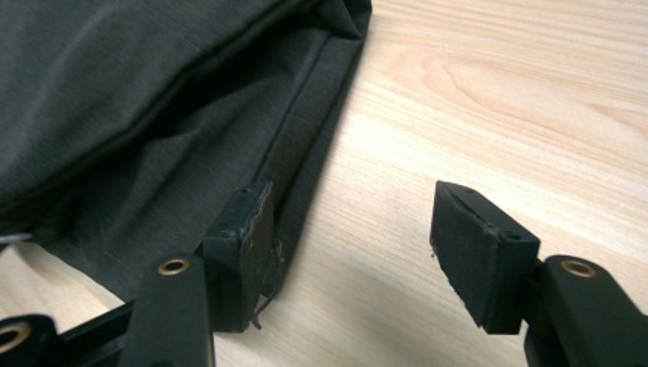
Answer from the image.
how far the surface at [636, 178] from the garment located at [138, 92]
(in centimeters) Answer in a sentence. The direct distance between the surface at [636, 178] and the garment located at [138, 92] works out to 20.7 cm.
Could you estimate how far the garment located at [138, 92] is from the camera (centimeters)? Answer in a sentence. Seen from the camera, the garment located at [138, 92] lies at a depth of 13.4 cm.
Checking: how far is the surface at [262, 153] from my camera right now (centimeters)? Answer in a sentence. The distance between the lens and the surface at [262, 153] is 14.7 cm.
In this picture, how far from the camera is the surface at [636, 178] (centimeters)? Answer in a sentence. The camera sees the surface at [636, 178] at a depth of 13.6 cm.
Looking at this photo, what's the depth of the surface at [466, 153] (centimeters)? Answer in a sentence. From the viewpoint of this photo, the surface at [466, 153] is 15.2 cm away.
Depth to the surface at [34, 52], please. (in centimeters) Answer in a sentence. Along the camera's viewing axis, the surface at [34, 52] is 15.8 cm out.
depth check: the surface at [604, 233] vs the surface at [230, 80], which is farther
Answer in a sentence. Comparing how far the surface at [604, 233] and the surface at [230, 80] are from the camera, the farther is the surface at [230, 80].
